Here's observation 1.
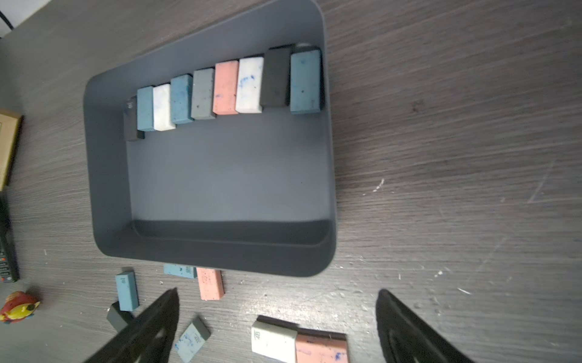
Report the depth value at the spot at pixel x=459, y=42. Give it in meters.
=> 0.142
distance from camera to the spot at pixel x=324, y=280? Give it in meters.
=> 0.184
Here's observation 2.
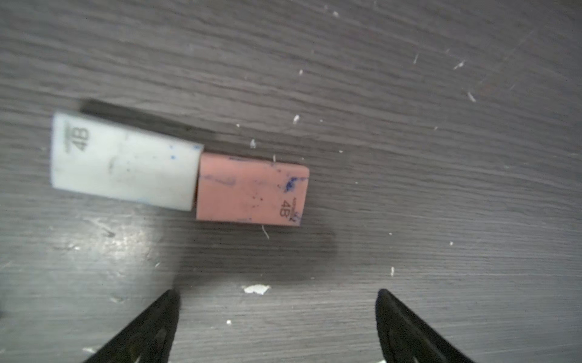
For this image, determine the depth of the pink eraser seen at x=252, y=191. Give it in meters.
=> 0.083
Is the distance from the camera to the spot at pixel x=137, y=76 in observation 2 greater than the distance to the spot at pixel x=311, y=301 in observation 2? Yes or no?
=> No.
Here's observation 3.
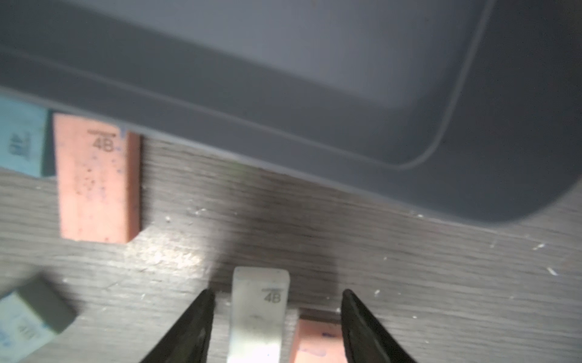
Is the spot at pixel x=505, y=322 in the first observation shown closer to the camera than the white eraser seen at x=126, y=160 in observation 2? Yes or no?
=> No.
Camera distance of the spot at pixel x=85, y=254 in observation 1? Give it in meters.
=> 0.328
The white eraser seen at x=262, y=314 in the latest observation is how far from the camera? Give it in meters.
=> 0.093
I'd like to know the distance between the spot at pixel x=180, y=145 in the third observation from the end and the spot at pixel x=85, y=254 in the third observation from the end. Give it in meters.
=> 0.266
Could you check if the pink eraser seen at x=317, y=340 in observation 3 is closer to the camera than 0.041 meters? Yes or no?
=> No.
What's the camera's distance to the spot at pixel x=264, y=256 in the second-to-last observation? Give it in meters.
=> 0.100
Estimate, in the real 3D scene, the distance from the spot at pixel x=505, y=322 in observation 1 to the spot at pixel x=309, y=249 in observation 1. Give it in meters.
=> 0.139
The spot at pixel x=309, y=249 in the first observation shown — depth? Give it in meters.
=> 0.179
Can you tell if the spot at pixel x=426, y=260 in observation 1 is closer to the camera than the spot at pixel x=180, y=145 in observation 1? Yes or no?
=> Yes.
